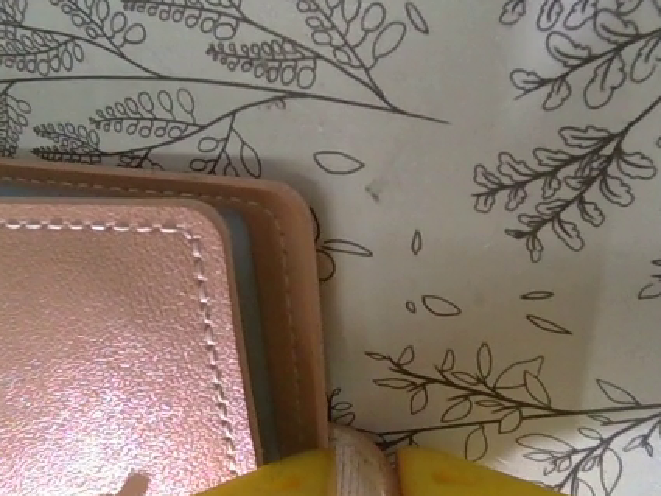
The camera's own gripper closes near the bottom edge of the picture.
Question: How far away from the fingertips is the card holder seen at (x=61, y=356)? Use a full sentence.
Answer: Measured at the fingertips, my distance to the card holder seen at (x=61, y=356) is 48 mm.

